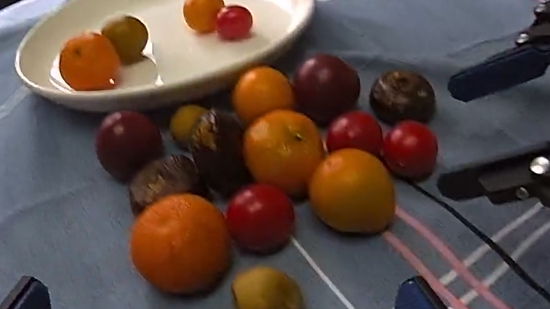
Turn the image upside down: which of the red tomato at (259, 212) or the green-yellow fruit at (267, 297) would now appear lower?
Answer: The red tomato
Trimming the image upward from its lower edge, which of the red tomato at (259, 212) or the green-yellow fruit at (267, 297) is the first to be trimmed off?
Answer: The green-yellow fruit
